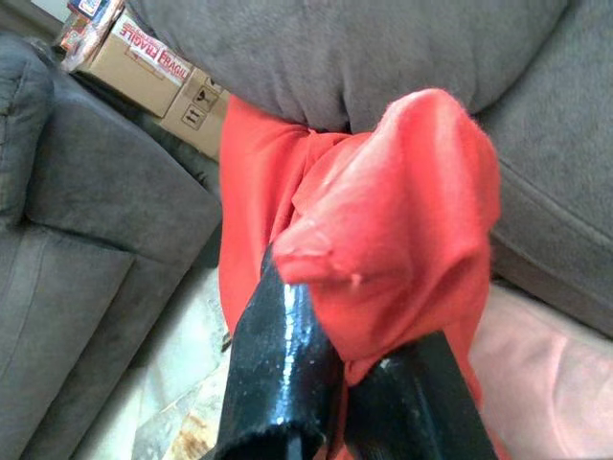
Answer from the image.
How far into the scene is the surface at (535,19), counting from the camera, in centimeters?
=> 16.3 cm.
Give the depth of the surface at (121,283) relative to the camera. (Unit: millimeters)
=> 829 mm.
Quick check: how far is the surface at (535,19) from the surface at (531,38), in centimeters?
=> 0.8 cm.
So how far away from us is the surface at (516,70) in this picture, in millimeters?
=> 166 mm.
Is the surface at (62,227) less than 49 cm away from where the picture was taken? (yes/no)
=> No.
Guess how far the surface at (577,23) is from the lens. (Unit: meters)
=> 0.156 m.
